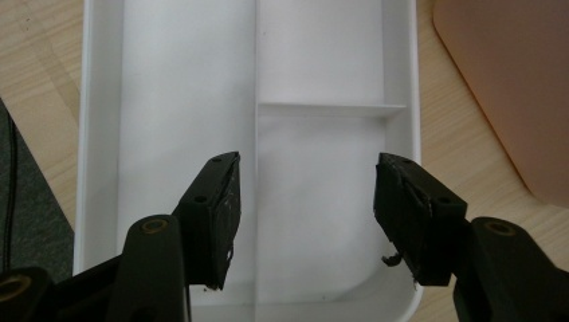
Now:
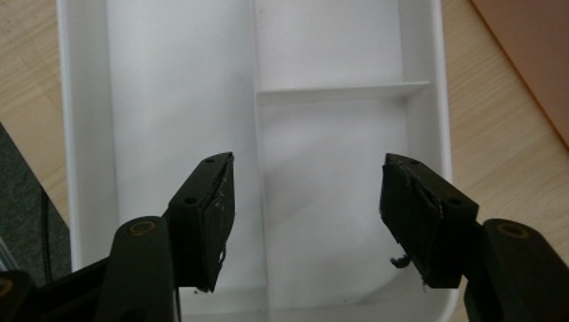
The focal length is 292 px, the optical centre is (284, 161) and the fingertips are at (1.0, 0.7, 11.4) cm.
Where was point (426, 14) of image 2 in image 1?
[405, 48]
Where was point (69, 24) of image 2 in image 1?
[91, 28]
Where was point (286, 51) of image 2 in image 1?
[285, 69]
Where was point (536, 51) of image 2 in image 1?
[491, 88]
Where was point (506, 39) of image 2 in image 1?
[469, 76]
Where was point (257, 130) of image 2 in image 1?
[256, 137]
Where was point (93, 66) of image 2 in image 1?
[108, 67]
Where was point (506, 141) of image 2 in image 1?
[468, 162]
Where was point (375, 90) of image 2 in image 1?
[360, 110]
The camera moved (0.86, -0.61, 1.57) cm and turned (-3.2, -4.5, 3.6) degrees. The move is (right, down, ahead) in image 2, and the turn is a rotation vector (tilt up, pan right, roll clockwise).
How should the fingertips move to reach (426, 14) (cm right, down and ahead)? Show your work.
Same point in image 1: (405, 48)
Lens distortion: small
Without the rotation = (405, 48) rotated by (3.2, 4.5, -3.6) degrees = (428, 16)
Disparity in x = 428 - 426 = 2 px, too small to triangulate
Depth by eye ≈ 13.7 cm
Right of the camera = (x - centre x) * depth / focal length = (426 - 284) * 13.7 / 292 = 6.7 cm
Down from the camera = (y - centre y) * depth / focal length = (14 - 161) * 13.7 / 292 = -6.9 cm
From the fingertips = (right, down, depth) - fingertips = (6.7, -6.9, 13.7) - (1.0, 0.7, 11.4) = (5.7, -7.6, 2.3) cm
Between the fingers? no
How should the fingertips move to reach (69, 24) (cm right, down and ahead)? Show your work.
Same point in image 1: (91, 28)
Lens distortion: small
Without the rotation = (91, 28) rotated by (3.2, 4.5, -3.6) degrees = (110, 26)
Disparity in x = 110 - 69 = 41 px
Pixels from centre = 110 - 284 = -174 px
Depth = (focal length * move right - pixels from centre * move ahead) / disparity = (292 * 0.86 - (-174) * 1.57) / 41 = (251.12 - (-273.18)) / 41 = 524.3 / 41 = 12.8 cm
Right of the camera = (x - centre x) * depth / focal length = (69 - 284) * 12.8 / 292 = -9.4 cm
Down from the camera = (y - centre y) * depth / focal length = (24 - 161) * 12.8 / 292 = -6.0 cm
From the fingertips = (right, down, depth) - fingertips = (-9.4, -6.0, 12.8) - (1.0, 0.7, 11.4) = (-10.4, -6.7, 1.4) cm
Between the fingers? no
